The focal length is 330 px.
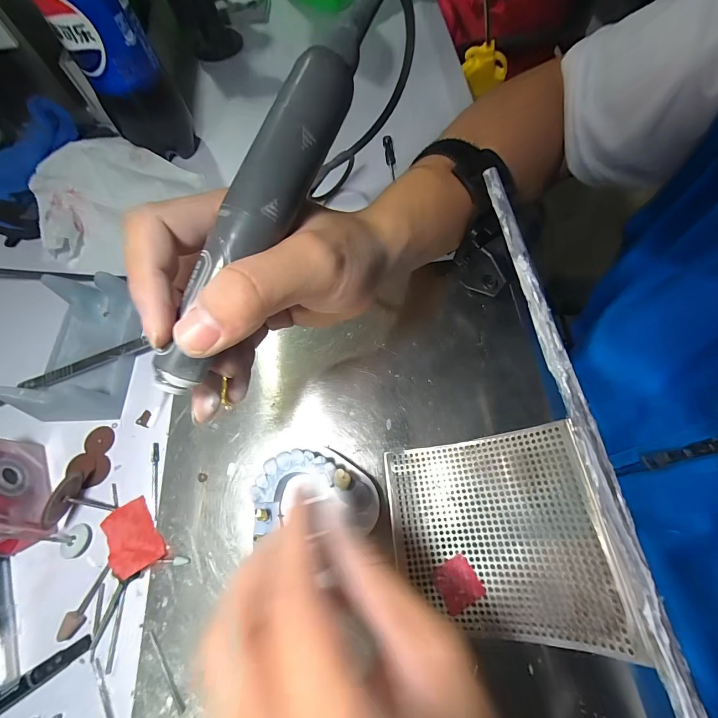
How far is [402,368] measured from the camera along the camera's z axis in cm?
24.6

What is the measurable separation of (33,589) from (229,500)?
0.124m

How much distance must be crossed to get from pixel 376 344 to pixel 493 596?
0.548 feet

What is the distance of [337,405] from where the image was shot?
0.238 meters

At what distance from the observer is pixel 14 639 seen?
0.192m

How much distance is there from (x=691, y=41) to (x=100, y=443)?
0.439 meters

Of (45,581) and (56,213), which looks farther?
(56,213)

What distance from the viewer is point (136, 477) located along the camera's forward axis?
22.7 centimetres

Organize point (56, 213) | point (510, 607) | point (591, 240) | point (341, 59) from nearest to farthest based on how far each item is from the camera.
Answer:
point (341, 59) → point (510, 607) → point (56, 213) → point (591, 240)

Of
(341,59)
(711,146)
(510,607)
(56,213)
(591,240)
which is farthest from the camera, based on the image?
(591,240)

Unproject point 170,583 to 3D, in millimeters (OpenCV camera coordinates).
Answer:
(-113, 135, 201)

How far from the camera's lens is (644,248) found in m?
0.245

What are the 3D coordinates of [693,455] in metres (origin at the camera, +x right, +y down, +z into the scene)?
(0.205, 0.059, 0.205)

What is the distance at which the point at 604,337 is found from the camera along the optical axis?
235 millimetres

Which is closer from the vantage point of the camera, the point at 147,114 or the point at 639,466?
the point at 639,466

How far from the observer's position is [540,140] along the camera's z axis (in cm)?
23.8

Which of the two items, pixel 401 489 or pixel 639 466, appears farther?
pixel 639 466

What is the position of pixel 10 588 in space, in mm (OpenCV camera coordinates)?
(-212, 140, 203)

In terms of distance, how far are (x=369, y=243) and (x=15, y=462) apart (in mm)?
261

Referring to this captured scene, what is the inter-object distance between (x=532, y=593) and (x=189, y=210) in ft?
0.781

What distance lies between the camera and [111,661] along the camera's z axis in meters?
0.188

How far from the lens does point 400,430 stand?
229mm

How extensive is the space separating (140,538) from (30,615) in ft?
0.237
